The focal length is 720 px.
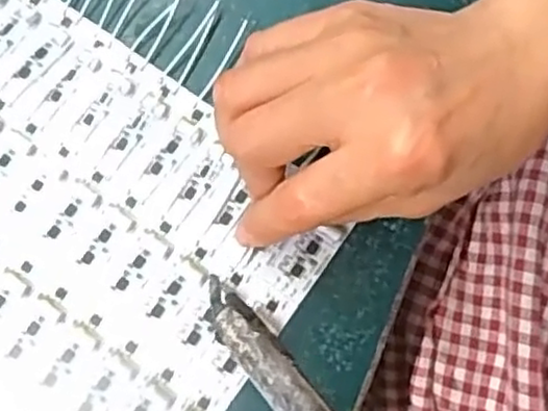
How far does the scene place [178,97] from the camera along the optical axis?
11.98 inches

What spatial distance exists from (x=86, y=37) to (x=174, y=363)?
0.143 m

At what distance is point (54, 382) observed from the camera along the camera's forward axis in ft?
0.927

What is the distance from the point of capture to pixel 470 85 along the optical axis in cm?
23.6

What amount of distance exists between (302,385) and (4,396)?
0.431ft

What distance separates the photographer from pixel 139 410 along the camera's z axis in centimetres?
28.3

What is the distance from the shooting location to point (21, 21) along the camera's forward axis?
30.4 cm

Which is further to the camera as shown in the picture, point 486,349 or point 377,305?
point 486,349

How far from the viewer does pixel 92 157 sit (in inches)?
11.72

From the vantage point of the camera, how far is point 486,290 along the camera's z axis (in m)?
0.383

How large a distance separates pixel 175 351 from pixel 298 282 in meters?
0.056

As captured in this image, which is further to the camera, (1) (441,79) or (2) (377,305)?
(2) (377,305)

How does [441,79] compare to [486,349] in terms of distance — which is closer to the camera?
[441,79]

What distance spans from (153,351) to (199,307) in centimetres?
2.5

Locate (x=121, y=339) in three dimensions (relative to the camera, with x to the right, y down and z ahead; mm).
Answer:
(-61, 53, 286)

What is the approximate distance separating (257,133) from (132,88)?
0.289 feet

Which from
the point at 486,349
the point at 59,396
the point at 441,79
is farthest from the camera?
the point at 486,349

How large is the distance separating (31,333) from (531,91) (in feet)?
0.684

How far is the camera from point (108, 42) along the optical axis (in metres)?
0.305

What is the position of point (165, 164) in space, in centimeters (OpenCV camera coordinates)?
(-4.6, -1.7, 29.9)

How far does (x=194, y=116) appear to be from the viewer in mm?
303

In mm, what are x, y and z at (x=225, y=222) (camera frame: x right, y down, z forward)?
(-21, 7, 297)

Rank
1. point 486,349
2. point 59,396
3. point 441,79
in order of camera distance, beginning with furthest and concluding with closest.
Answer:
point 486,349 → point 59,396 → point 441,79
